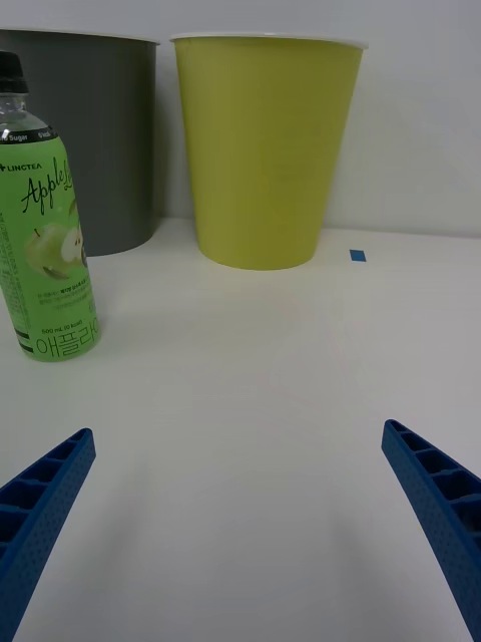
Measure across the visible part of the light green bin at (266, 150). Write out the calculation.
Real span: about 23.0 cm
Edge pixels: (264, 269), (268, 34)
Span in pixels = sqrt((268 - 264)^2 + (269 - 34)^2) = 235 px
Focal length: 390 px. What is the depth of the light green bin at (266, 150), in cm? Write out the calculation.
Distance from the camera = focal length * real span / span in pixels = 390 * 23.0 / 235 = 38.2 cm
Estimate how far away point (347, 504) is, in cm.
22.2
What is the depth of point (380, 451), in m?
0.253
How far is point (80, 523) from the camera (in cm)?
20.7
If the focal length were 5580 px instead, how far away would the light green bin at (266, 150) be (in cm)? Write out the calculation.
Distance from the camera = focal length * real span / span in pixels = 5580 * 23.0 / 235 = 546.1 cm
